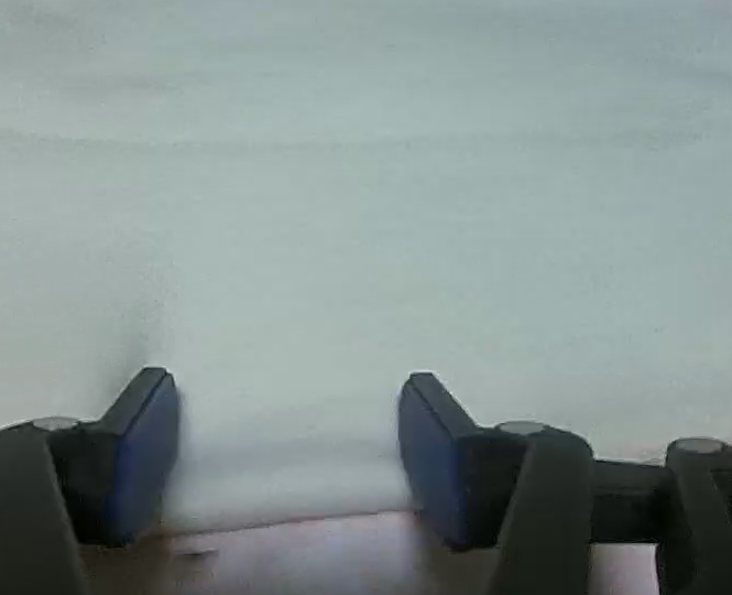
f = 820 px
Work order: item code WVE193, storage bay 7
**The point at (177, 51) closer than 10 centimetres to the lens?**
no

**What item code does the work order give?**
The item code is WVE193.

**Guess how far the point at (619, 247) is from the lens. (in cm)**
20.7 centimetres

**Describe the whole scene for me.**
A pale, whitish cloth with faint creases fills most of the view. Two dark gripper fingers with blue inner pads reach in from the bottom, held apart. A strip of pinkish-brown surface shows along the lower edge.

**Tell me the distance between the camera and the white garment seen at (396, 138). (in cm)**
22.4 centimetres

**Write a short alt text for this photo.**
An open robot gripper with blue pads hovers over pale white fabric.

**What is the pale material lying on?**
It appears to be lying on a pinkish-brown surface.

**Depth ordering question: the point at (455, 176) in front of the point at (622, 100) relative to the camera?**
yes

